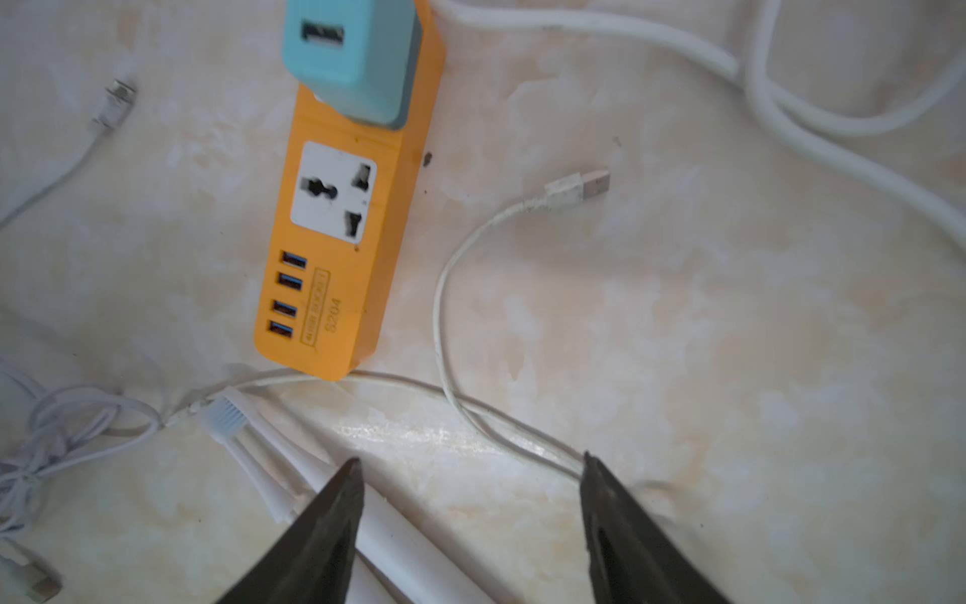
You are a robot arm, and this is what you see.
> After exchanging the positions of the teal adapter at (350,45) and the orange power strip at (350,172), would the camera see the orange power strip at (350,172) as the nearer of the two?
yes
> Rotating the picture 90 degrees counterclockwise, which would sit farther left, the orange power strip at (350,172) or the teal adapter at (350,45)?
the teal adapter
